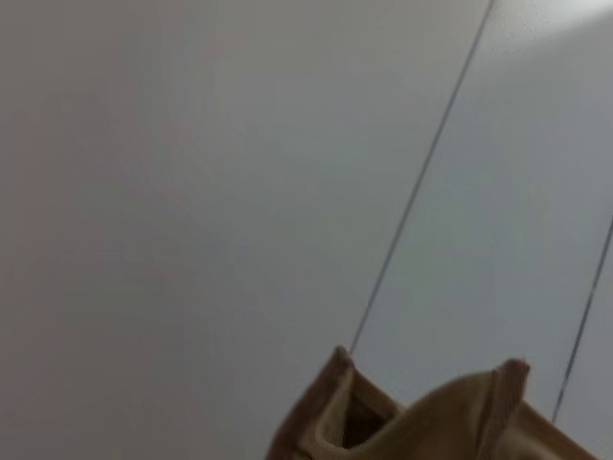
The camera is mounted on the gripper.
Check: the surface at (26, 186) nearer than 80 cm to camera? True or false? True.
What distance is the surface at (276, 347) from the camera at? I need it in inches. About 20.5 in.
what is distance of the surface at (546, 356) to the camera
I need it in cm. About 73.7 cm.
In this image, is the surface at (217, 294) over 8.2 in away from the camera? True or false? True.
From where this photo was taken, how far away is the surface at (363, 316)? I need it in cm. About 56.8 cm.
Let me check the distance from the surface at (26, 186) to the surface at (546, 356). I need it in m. About 0.622 m.
